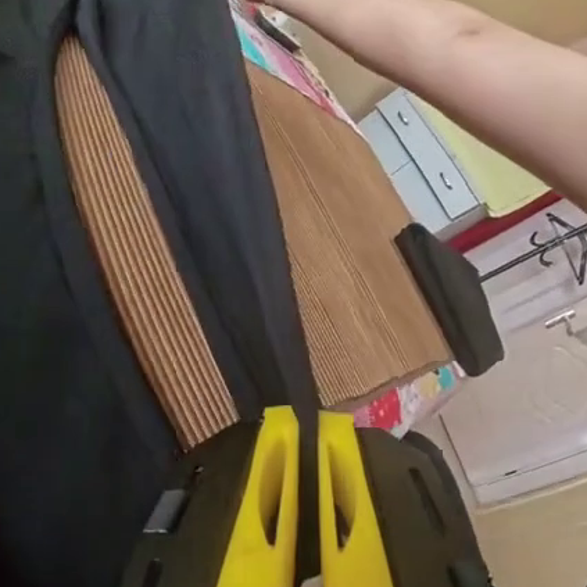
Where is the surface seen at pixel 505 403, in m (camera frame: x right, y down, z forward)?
(1.600, 0.739, 2.599)

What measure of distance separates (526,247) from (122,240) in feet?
9.308

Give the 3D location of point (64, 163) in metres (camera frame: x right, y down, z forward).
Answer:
(-0.189, -0.122, 0.304)

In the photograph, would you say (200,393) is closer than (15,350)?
No

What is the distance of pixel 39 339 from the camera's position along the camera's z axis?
207mm

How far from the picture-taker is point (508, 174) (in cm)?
229.5

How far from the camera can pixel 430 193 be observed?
8.047ft

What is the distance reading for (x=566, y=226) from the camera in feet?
7.726

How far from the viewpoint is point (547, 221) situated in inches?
96.18

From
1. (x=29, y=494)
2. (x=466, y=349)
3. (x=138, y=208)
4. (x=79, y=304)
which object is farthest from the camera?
(x=466, y=349)

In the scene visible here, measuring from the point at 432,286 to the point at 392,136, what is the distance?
6.439 feet

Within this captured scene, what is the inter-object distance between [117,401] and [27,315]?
0.078 meters

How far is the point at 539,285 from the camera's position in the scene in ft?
8.107

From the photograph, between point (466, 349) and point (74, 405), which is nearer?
point (74, 405)

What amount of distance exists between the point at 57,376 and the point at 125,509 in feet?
0.283

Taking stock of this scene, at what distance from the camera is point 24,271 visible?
22.4 cm

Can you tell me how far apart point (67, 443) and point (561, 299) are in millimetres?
2951

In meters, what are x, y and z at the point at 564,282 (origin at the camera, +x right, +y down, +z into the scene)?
(1.842, -0.196, 2.371)

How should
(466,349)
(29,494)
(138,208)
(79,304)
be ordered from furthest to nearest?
(466,349) > (138,208) > (79,304) > (29,494)

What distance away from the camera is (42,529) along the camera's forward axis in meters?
0.146

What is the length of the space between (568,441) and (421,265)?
7.905 ft

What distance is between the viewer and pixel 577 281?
2.315m

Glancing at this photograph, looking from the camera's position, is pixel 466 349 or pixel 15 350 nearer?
pixel 15 350
